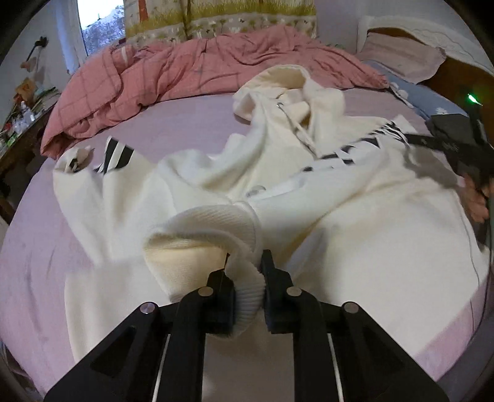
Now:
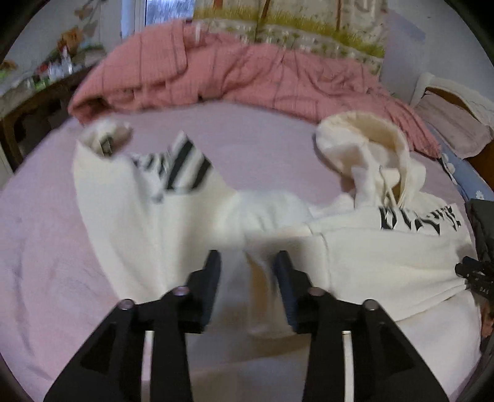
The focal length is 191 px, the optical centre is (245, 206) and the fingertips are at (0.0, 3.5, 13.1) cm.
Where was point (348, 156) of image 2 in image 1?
[248, 106]
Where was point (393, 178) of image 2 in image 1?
[300, 110]
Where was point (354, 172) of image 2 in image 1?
[252, 115]
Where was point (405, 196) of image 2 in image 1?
[316, 121]
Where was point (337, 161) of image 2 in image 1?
[245, 114]
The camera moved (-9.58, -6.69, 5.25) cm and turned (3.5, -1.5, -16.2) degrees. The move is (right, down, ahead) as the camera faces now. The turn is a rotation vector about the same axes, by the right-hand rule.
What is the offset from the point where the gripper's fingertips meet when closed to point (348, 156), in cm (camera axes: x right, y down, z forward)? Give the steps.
In image 1: (248, 106)
Lens distortion: too large to triangulate
Depth by eye ≈ 24.7 cm
Right of the camera ≈ 15.3 cm
Down from the camera ≈ -7.5 cm
From the fingertips = (right, down, depth) − fingertips = (15.3, -7.5, 24.7) − (0.0, 3.5, 13.1) = (15.3, -11.0, 11.6) cm
Between the fingers? no
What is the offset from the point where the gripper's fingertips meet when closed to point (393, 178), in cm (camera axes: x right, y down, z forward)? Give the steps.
In image 1: (300, 110)
Lens distortion: too large to triangulate
Depth by eye ≈ 22.0 cm
Right of the camera ≈ 22.3 cm
Down from the camera ≈ -4.2 cm
From the fingertips = (right, down, depth) − fingertips = (22.3, -4.2, 22.0) − (0.0, 3.5, 13.1) = (22.3, -7.7, 8.9) cm
Between the fingers? no
